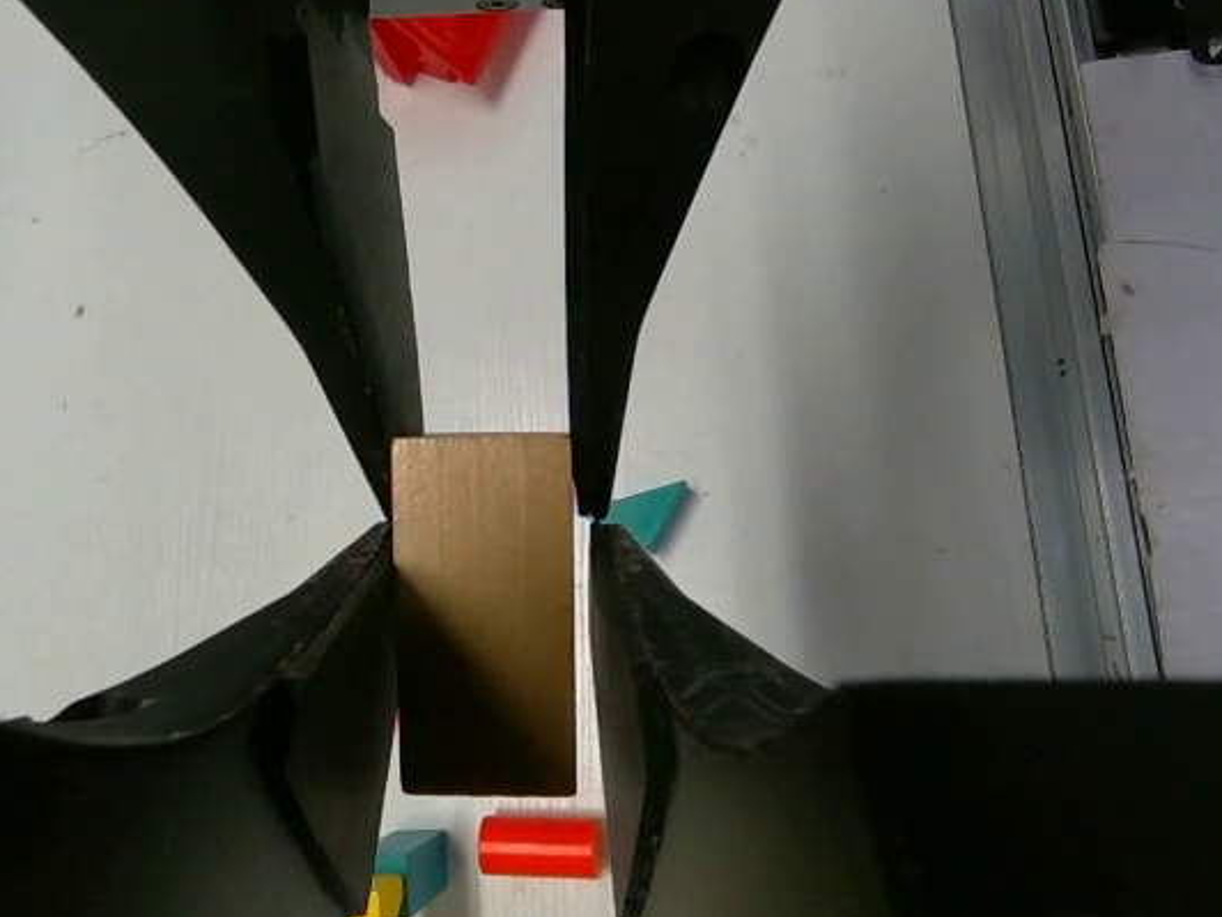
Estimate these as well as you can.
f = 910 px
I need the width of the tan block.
2.4 cm.
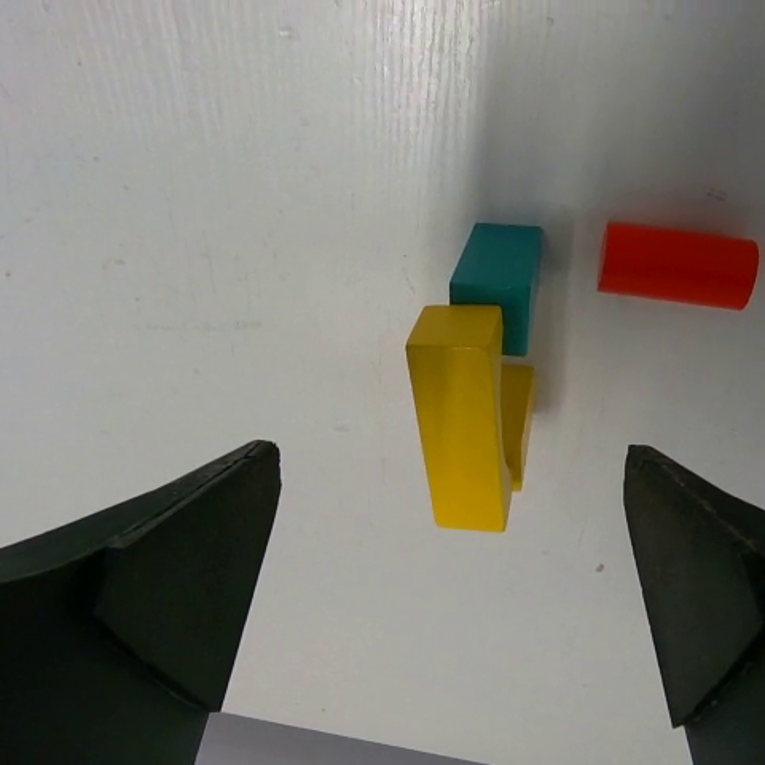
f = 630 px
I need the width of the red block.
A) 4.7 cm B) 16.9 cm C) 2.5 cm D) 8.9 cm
C) 2.5 cm
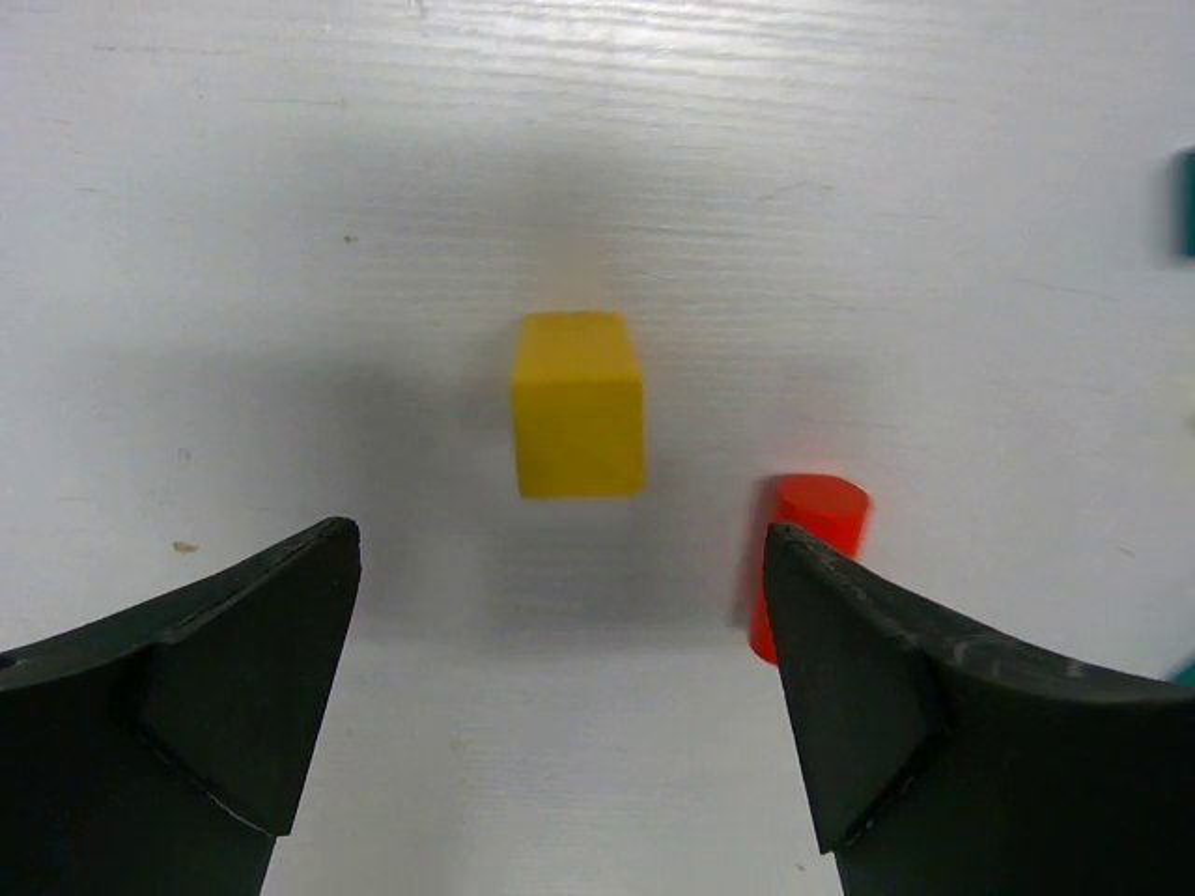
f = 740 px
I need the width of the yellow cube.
2.5 cm.
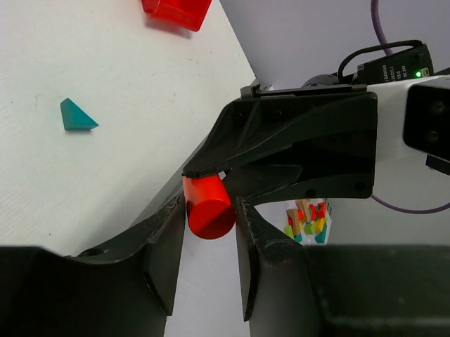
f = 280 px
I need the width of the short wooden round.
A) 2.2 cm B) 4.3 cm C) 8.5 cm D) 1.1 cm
A) 2.2 cm
